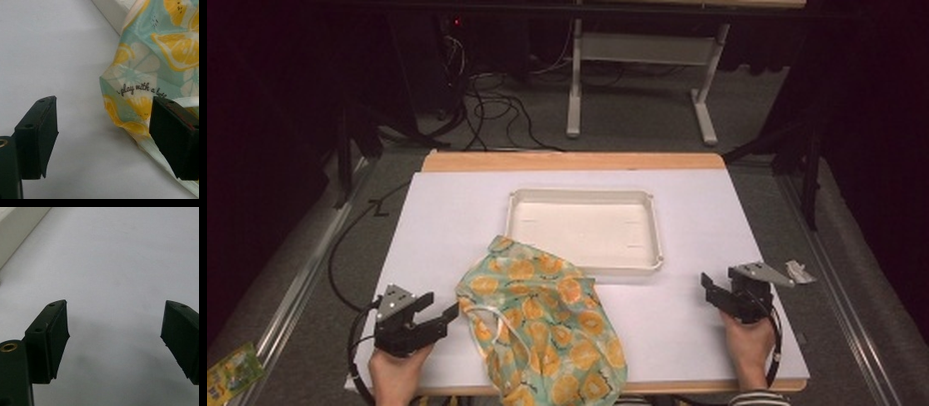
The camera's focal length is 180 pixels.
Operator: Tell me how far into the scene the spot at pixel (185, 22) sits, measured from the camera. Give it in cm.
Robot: 15.2 centimetres
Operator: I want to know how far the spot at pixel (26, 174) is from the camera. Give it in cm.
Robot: 7.1 centimetres
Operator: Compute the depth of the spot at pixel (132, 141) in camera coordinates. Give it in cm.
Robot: 15.2 centimetres
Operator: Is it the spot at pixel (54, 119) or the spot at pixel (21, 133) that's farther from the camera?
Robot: the spot at pixel (54, 119)
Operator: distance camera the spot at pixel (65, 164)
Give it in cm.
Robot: 13.0 centimetres
